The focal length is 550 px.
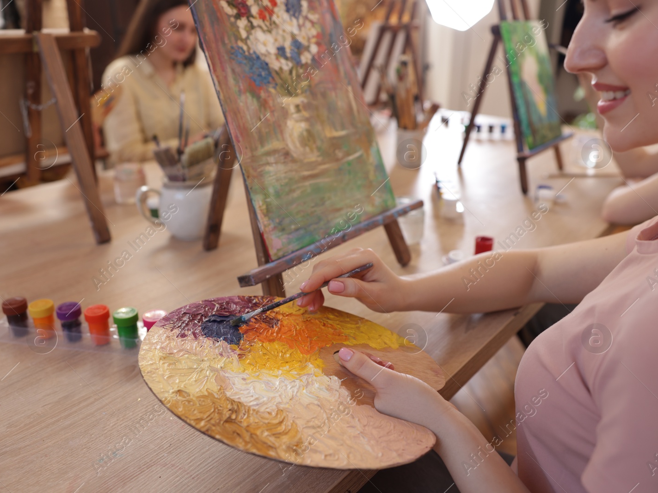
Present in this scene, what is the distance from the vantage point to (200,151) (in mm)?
1347

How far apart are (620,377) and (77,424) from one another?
0.67 m

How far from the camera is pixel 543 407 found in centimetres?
66

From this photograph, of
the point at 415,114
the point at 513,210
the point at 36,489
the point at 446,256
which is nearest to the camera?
the point at 36,489

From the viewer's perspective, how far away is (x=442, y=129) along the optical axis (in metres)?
2.47

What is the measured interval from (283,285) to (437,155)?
4.26ft

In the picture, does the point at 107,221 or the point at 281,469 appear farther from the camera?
the point at 107,221

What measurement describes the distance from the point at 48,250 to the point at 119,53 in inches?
55.8

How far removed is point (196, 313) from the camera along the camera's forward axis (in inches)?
31.6

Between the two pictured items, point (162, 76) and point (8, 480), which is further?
point (162, 76)

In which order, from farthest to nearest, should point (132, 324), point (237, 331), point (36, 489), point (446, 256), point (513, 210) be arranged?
point (513, 210) → point (446, 256) → point (132, 324) → point (237, 331) → point (36, 489)

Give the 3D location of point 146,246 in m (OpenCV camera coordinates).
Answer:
(-0.45, 0.00, 1.34)

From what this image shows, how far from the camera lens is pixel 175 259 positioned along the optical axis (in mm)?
1271

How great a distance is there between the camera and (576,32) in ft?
2.13

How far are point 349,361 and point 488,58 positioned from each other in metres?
1.42

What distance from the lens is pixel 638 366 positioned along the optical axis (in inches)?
21.2

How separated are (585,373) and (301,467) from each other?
353 millimetres

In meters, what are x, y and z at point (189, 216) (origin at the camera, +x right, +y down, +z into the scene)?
(-0.34, -0.07, 1.35)

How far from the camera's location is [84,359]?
0.89 meters

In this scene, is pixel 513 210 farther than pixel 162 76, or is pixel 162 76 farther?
pixel 162 76

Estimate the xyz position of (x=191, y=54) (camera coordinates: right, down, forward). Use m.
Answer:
(-0.63, -0.88, 2.48)

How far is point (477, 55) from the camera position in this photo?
414 centimetres

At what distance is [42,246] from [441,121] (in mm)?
1844
